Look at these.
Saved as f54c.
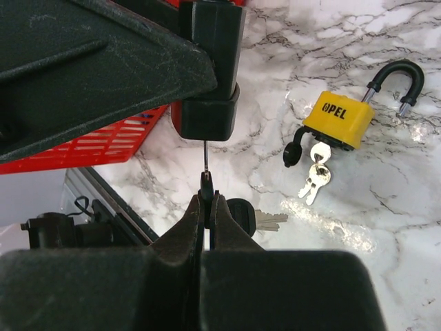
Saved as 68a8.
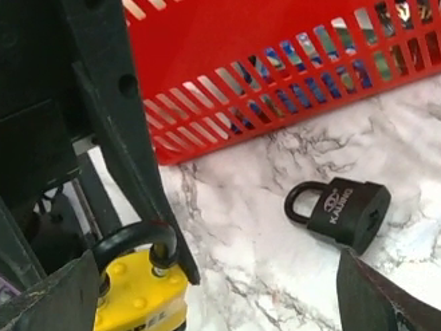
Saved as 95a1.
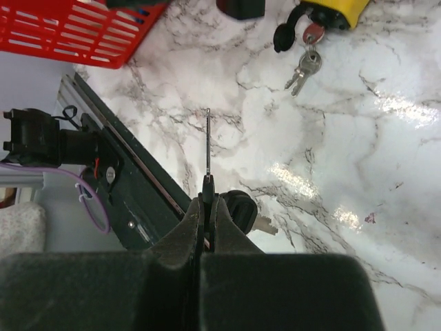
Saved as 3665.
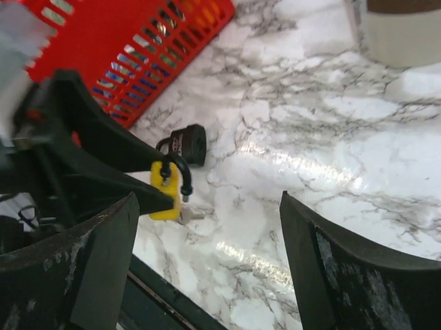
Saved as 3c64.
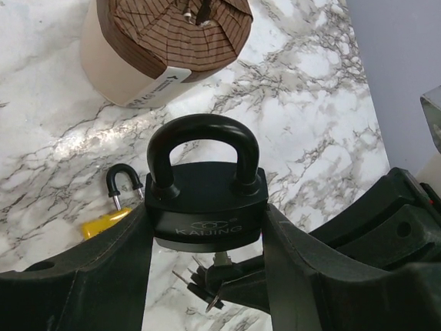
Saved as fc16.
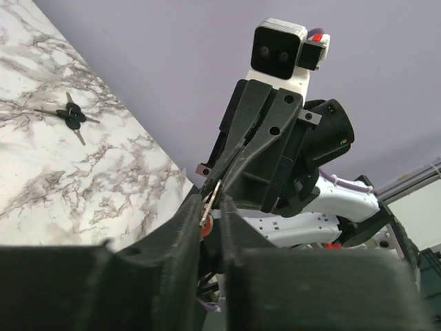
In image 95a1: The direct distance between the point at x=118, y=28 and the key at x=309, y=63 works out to 286 millimetres.
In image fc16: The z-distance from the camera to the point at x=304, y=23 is 588 millimetres.
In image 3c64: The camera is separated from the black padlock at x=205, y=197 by 127 millimetres.
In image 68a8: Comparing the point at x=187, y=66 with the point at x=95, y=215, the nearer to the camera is the point at x=187, y=66.
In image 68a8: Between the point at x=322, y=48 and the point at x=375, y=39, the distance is 44 millimetres.
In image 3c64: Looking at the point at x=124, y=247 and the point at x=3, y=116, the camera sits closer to the point at x=124, y=247.
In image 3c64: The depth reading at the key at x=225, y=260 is 182 millimetres.
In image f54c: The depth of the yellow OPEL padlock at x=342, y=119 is 214 millimetres.
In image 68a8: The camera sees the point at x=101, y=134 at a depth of 218 millimetres.
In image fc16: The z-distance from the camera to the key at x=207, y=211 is 152 millimetres.
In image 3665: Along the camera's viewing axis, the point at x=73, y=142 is 192 millimetres out.
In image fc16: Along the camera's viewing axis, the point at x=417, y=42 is 567 millimetres out.
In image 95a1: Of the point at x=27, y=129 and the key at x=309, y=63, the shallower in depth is the key at x=309, y=63.
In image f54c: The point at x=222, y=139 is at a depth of 108 millimetres.
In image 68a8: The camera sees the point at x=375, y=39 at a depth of 430 millimetres.
